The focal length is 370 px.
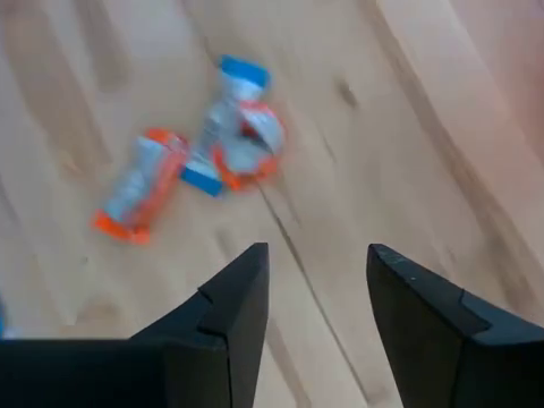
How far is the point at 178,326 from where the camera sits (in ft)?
0.206

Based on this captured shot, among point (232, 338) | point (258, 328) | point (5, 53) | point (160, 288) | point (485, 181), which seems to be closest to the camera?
point (232, 338)

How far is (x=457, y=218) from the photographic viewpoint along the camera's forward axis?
238mm

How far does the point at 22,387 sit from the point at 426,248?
24.1 centimetres

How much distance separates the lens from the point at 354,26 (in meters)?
0.252

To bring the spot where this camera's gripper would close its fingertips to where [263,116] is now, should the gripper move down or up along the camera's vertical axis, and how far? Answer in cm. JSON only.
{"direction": "up", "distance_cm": 7.4}

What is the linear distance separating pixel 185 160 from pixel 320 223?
103mm

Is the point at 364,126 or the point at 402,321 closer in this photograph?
the point at 402,321

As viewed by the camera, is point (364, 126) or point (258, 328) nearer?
point (258, 328)

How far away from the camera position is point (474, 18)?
0.789 ft

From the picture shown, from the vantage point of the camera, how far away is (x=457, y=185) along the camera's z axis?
239mm

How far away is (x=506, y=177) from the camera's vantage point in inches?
9.23

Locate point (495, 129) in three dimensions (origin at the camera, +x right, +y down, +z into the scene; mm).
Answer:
(150, -50, 236)

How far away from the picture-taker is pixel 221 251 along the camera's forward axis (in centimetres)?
26.2

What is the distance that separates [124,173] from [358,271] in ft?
0.596

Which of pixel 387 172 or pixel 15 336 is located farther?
pixel 15 336

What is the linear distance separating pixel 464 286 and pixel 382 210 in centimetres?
7.3

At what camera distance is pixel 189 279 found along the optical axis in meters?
0.264

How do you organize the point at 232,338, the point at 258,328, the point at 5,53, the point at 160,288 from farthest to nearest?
the point at 5,53 > the point at 160,288 > the point at 258,328 > the point at 232,338

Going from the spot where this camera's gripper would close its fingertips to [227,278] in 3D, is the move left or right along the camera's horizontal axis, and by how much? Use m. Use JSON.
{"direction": "left", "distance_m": 0.026}

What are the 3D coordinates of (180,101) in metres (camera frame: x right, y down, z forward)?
(-0.065, -0.074, 0.269)

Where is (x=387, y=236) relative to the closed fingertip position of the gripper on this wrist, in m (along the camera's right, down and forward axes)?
(0.061, 0.004, 0.136)

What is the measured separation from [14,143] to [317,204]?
235 mm

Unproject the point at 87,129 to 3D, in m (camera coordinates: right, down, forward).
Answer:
(-0.136, -0.055, 0.279)

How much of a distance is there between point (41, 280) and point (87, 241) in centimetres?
4.7

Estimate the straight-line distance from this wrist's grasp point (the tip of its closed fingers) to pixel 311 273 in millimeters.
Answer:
147

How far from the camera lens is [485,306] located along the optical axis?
65 millimetres
